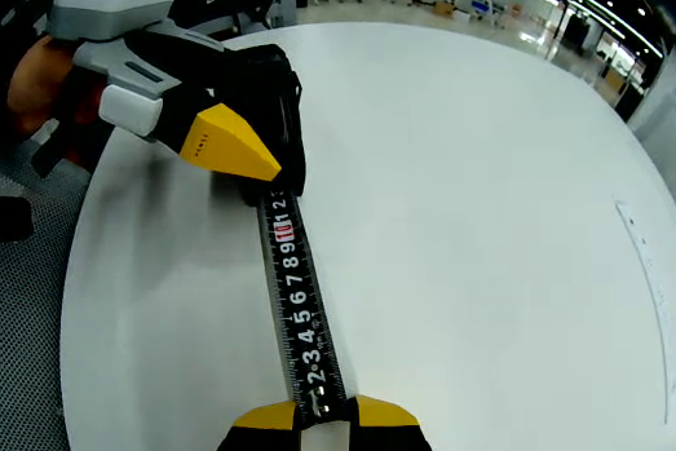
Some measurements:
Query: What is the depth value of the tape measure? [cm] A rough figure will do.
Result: 12 cm
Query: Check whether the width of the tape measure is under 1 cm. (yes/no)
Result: no
